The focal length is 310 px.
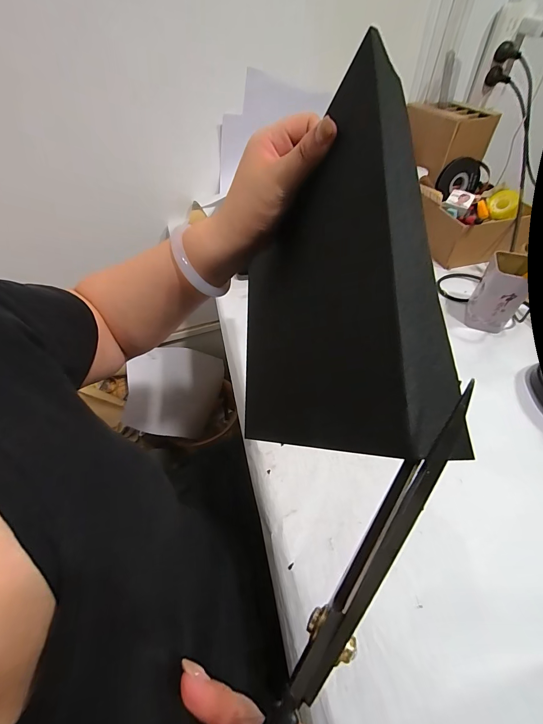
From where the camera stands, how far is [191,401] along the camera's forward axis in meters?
0.952

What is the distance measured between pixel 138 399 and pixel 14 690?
2.254ft

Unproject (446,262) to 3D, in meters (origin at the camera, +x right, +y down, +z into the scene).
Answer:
(0.388, -0.221, 0.669)

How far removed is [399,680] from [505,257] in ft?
1.925

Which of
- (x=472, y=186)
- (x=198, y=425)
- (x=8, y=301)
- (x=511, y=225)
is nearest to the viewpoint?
(x=8, y=301)

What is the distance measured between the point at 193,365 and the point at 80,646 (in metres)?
0.852

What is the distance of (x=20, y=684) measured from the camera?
15.1 cm

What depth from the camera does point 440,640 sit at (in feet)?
0.958

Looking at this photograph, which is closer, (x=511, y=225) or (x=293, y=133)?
(x=293, y=133)

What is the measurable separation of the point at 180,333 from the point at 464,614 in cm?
98.8

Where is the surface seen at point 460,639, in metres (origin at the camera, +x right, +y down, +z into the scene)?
(0.178, 0.261, 0.292)

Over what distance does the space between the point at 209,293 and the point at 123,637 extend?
283 millimetres

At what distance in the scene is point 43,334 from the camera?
24.5 centimetres

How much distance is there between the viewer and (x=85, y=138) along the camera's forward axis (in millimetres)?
537

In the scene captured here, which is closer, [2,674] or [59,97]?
[2,674]

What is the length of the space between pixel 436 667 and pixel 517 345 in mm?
471

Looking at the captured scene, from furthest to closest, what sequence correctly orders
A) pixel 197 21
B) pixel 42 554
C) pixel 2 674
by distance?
pixel 197 21 → pixel 42 554 → pixel 2 674

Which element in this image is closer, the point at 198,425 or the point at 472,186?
the point at 472,186

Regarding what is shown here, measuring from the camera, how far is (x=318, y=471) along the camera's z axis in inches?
16.05

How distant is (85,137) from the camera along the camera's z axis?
535 mm

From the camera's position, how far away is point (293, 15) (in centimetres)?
44.5

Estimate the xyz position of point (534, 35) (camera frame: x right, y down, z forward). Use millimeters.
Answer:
(558, -694, 626)

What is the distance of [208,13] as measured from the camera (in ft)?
1.366
